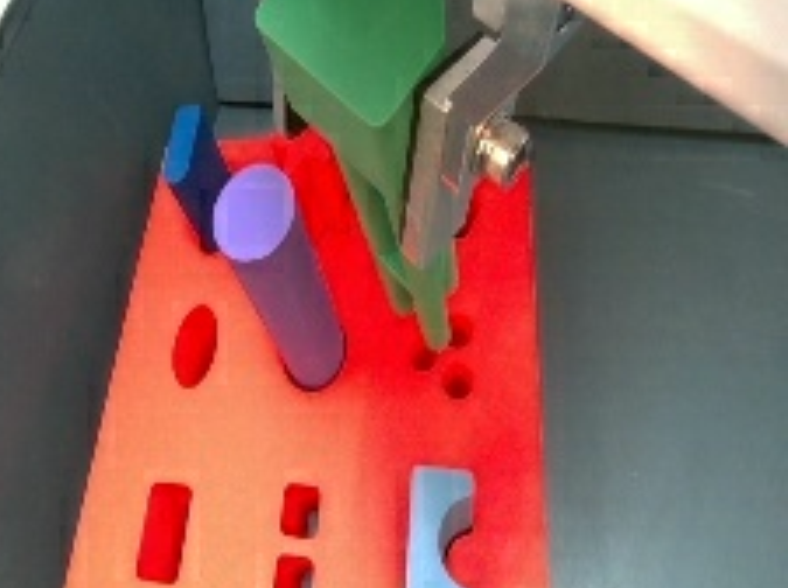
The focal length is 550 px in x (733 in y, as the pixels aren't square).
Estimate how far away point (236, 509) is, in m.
0.269
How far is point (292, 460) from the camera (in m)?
0.273
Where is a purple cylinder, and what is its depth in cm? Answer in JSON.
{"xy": [260, 229], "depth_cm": 20.4}
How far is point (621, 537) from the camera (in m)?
0.274
